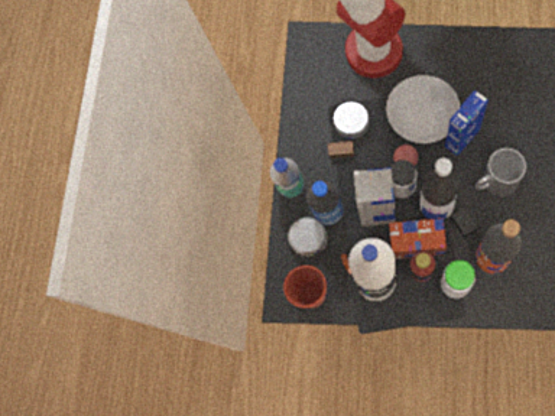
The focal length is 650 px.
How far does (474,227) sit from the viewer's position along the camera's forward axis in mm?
1438

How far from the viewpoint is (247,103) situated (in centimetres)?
264.7

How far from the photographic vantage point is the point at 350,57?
1.60 meters

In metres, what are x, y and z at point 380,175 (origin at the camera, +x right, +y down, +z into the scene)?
(0.211, -0.067, 1.337)

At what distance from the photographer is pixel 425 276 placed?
139.6 centimetres

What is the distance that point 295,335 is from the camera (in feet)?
7.73

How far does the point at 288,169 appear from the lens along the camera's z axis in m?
1.45

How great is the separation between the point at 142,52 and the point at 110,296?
50.5cm

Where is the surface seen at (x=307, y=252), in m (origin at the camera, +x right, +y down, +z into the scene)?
(0.067, 0.099, 1.488)

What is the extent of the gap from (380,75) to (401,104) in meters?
0.10

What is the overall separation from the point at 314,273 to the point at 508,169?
20.46 inches

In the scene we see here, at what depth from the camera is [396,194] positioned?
1.49m

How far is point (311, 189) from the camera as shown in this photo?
1.41 metres

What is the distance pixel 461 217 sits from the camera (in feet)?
4.76

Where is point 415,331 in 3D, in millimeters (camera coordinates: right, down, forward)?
(484, 440, 2281)
